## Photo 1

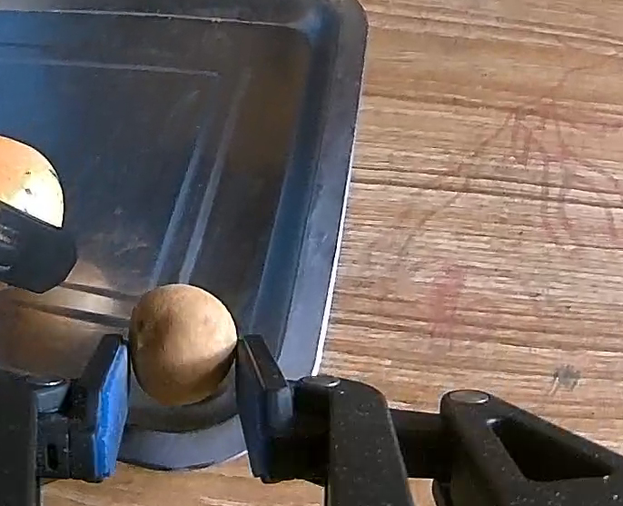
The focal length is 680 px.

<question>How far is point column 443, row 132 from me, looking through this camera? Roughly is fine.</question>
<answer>0.24 metres</answer>
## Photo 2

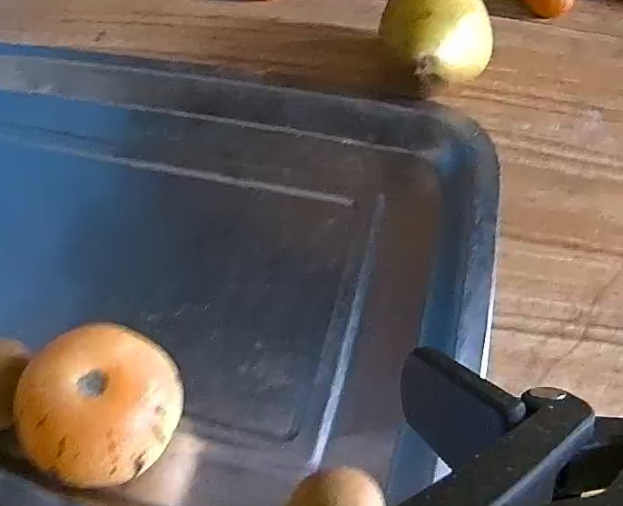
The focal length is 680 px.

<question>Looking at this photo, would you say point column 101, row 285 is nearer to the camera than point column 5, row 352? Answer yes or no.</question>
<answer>No</answer>
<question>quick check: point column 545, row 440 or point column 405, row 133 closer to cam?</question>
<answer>Point column 545, row 440</answer>
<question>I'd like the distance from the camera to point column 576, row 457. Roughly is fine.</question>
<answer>0.09 metres</answer>
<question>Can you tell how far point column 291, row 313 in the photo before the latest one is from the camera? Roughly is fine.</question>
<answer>0.19 metres</answer>
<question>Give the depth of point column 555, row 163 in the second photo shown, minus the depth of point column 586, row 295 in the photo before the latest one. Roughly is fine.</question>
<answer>0.08 metres</answer>
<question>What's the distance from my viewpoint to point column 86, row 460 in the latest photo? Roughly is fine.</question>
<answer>0.17 metres</answer>
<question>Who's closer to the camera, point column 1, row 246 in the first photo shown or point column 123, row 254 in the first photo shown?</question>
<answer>Point column 1, row 246 in the first photo shown</answer>
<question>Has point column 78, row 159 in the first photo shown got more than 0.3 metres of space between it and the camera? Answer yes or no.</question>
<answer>No</answer>
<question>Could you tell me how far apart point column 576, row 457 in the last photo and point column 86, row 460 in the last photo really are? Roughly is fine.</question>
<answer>0.13 metres</answer>
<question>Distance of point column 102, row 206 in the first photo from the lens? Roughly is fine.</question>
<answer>0.22 metres</answer>
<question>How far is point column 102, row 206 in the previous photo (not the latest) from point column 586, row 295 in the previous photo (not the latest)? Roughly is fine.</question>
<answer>0.16 metres</answer>
